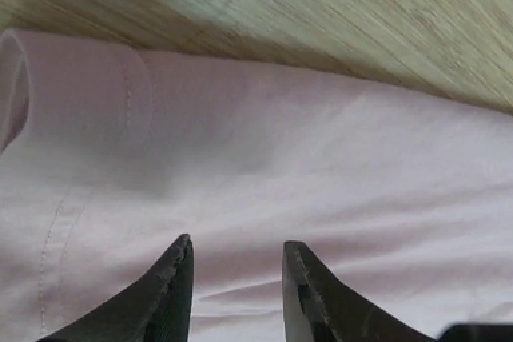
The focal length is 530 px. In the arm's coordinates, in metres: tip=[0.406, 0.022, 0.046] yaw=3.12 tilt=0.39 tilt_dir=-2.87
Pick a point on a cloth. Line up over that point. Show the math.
Cloth: at (454, 211)
Where the gripper would land: (216, 198)
Error right in the picture ~ 0.113 m
Error up in the picture ~ -0.056 m
Picture right, in the arm's axes = (cos(yaw), sin(yaw)) = (cos(3.12), sin(3.12)) = (-1.000, 0.022)
Picture up, in the arm's axes = (-sin(yaw), cos(yaw)) = (-0.022, -1.000)
Move = error right * picture right + error up * picture up = 0.113 * (-1.000, 0.022) + (-0.056) * (-0.022, -1.000) = (-0.112, 0.058) m
Target = tip + move = (0.406, 0.022) + (-0.112, 0.058) = (0.294, 0.080) m
Distance to move = sqrt((-0.112)**2 + 0.058**2) = 0.126 m
Lined up already (within 0.02 m)? 0.126 >= 0.02, so no
